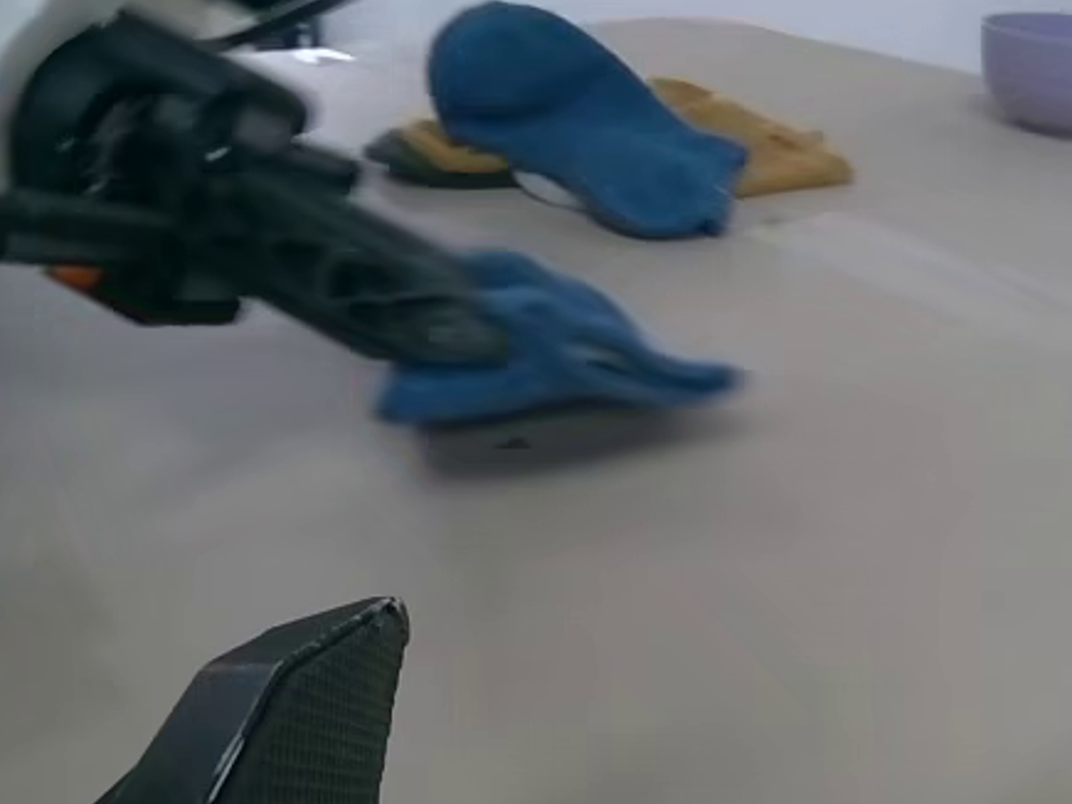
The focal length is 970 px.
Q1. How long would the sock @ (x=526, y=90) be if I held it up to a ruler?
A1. 144 mm.

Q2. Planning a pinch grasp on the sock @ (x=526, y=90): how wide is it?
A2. 62 mm.

